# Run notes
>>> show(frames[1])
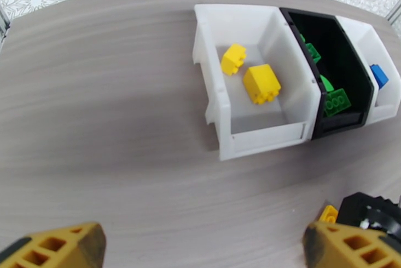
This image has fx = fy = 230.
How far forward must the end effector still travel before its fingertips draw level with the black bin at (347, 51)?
About 24.7 centimetres, forward only.

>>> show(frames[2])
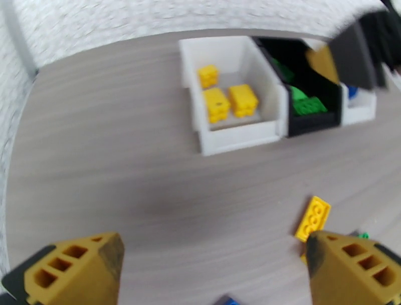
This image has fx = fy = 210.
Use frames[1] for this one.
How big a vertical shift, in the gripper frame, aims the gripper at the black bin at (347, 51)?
Go 6.0 centimetres up.

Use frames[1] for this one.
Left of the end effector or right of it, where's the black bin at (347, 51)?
The black bin at (347, 51)? right.

